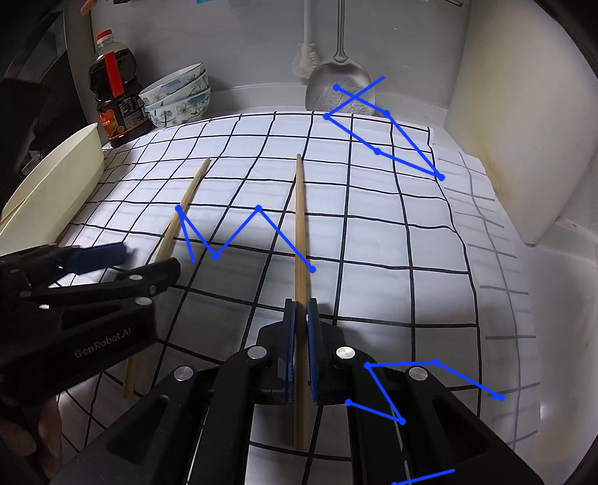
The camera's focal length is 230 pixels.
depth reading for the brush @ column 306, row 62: 0.28 meters
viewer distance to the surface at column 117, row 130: 0.30 meters
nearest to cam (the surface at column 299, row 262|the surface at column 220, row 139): The surface at column 299, row 262
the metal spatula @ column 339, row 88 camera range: 0.25 meters
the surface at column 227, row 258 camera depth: 0.15 meters
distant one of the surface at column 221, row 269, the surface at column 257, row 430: The surface at column 221, row 269
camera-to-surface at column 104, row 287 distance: 0.08 meters
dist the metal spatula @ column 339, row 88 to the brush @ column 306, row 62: 0.10 meters
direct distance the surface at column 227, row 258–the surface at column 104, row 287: 0.09 meters
